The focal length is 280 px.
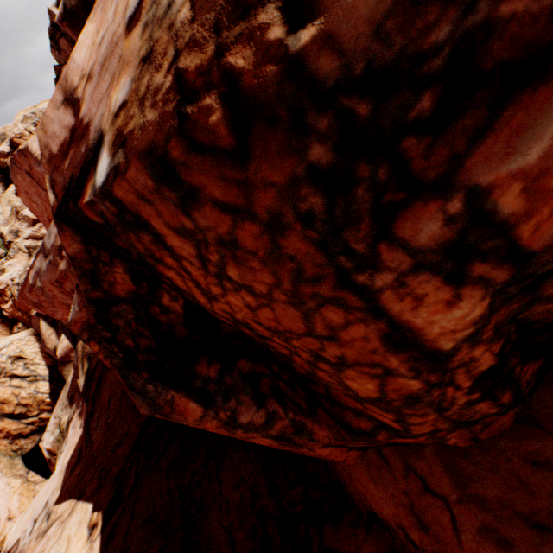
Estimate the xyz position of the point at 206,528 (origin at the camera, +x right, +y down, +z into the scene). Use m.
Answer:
(-1.84, 6.66, 7.32)

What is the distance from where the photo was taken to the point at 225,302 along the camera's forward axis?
3846mm

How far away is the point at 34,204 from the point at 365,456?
107ft

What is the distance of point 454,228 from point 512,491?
4.11m

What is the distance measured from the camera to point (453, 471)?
424 centimetres

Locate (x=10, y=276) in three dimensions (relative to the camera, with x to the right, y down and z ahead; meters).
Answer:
(-30.70, -0.05, 31.95)

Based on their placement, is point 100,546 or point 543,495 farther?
point 100,546

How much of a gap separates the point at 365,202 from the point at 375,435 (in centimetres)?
366

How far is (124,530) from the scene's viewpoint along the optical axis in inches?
308

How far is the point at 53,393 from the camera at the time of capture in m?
26.9

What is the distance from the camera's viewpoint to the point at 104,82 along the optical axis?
3.42m

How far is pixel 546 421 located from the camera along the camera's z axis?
3826 mm

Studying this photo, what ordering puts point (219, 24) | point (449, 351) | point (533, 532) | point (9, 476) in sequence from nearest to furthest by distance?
point (219, 24) → point (449, 351) → point (533, 532) → point (9, 476)

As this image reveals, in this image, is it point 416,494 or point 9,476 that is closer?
point 416,494

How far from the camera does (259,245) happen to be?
8.14ft

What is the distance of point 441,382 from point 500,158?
2.38 m

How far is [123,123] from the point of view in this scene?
2855 millimetres

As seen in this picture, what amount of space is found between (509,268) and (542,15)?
1.64m

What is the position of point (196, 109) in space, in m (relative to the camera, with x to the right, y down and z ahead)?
(-0.60, -1.26, 2.08)

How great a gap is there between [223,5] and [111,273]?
3.92 meters

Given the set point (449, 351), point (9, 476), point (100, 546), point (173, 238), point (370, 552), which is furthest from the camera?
point (9, 476)

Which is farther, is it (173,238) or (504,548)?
(504,548)

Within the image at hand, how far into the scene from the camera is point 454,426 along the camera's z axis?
3818 mm
